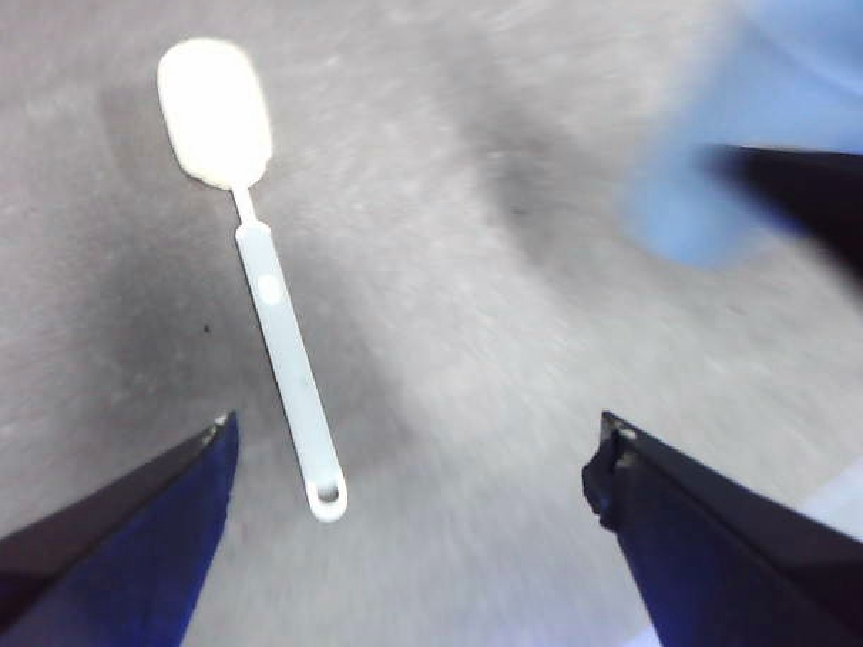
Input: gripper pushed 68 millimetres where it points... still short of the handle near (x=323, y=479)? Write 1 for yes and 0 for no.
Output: 1
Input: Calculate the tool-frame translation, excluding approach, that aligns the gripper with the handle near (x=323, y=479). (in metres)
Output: left by 0.048; down by 0.126
